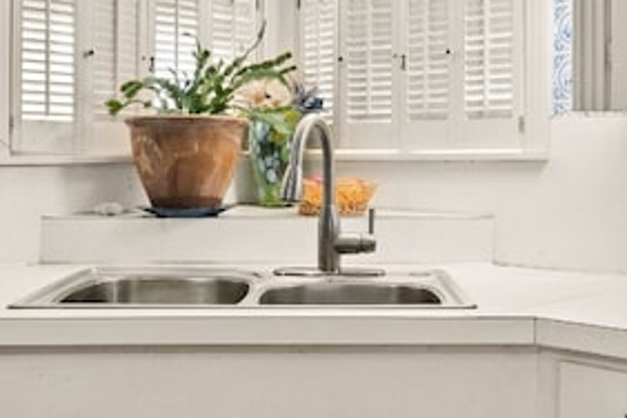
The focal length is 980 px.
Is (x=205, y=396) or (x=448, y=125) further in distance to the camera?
(x=448, y=125)

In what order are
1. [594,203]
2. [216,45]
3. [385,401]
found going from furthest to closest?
1. [216,45]
2. [594,203]
3. [385,401]

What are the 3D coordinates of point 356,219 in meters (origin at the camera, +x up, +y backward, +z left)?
(-0.02, -2.49, -0.11)

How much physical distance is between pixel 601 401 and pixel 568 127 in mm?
857

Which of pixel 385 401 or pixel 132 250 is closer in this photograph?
pixel 385 401

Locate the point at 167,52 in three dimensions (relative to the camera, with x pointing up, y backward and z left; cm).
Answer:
(44, -274, 41)

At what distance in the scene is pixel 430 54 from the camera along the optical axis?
262cm

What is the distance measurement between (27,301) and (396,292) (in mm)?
792

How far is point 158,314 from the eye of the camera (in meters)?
1.73

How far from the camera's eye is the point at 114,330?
172 centimetres

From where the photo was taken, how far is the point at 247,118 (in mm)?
2660

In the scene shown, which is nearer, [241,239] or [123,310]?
[123,310]

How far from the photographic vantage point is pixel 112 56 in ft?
8.64

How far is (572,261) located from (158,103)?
118cm

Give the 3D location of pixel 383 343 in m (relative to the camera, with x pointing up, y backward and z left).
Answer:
(-0.23, -1.71, -0.12)

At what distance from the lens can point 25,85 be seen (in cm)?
248

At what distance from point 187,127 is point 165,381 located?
859 millimetres

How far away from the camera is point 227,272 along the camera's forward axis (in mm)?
2322

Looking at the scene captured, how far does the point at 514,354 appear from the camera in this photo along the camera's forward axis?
1743 mm

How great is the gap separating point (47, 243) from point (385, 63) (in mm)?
1020

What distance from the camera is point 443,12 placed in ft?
8.51

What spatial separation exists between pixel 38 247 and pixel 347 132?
896 mm

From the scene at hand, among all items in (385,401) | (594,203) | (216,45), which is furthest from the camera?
(216,45)
